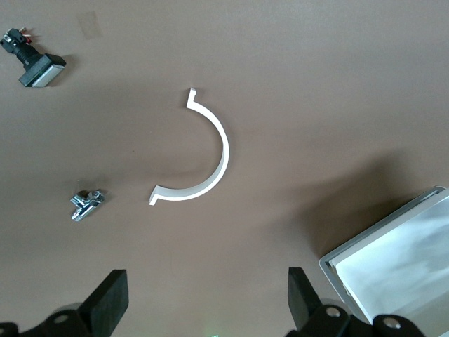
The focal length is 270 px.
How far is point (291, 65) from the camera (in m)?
0.398
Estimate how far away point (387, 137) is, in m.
0.471
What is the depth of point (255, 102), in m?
0.413
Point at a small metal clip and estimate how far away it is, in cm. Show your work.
Location: (85, 204)
Edge pixels: (76, 193), (91, 211)
Span in the image = sqrt((91 - 76)**2 + (211 - 193)**2) = 23 px
Real span ~ 3.7 cm
Depth = focal length * real span / span in the image = 270 * 3.7 / 23 = 43.4 cm
